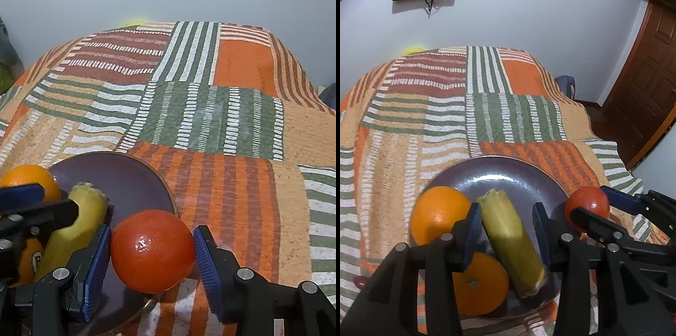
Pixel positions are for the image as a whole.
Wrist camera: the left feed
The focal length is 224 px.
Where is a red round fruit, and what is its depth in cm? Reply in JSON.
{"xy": [152, 251], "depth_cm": 10.0}
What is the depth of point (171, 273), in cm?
10.1
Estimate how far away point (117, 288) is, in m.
0.153
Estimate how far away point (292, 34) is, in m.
0.830
